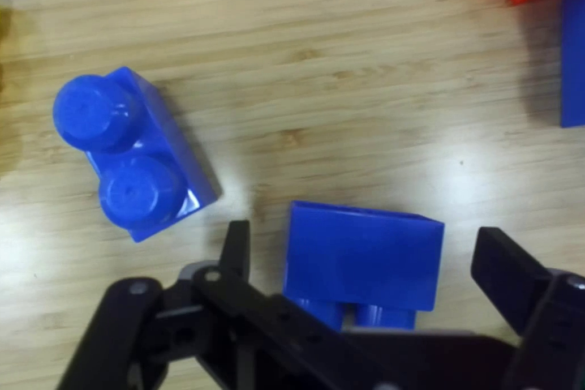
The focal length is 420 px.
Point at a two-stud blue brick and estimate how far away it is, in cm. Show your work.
Pixel: (364, 259)
Edge pixels: (285, 261), (438, 278)
Size in pixels = sqrt((438 - 285)^2 + (278 - 261)^2) = 154 px
Real size ≈ 6.2 cm
Depth = focal length * real size / size in pixels = 420 * 6.2 / 154 = 16.9 cm
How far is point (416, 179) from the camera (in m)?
0.199
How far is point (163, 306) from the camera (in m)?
0.108
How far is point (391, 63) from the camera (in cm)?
19.6
